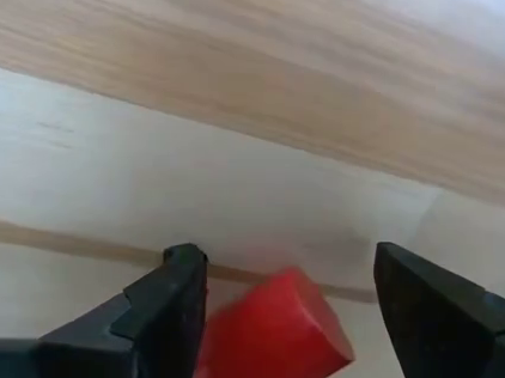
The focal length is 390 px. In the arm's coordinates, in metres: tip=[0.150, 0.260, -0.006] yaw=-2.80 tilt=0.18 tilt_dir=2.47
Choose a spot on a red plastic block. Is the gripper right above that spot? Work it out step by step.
Red plastic block: pixel (271, 337)
Going straight down, the gripper lands at: (287, 256)
Offset right in the picture ≈ -0.008 m
Offset up in the picture ≈ -0.008 m
Picture right, in the arm's axes = (cos(yaw), sin(yaw)) = (cos(-2.80), sin(-2.80)) = (-0.942, -0.335)
Picture up, in the arm's axes = (-sin(yaw), cos(yaw)) = (0.335, -0.942)
Move = offset right * picture right + offset up * picture up = -0.008 * (-0.942, -0.335) + (-0.008) * (0.335, -0.942) = (0.005, 0.010) m
Target = tip + move = (0.150, 0.260) + (0.005, 0.010) = (0.155, 0.270) m
Length of the move = sqrt(0.005^2 + 0.010^2) = 0.011 m
Lined up (within 0.02 m)? 0.011 < 0.02, so yes
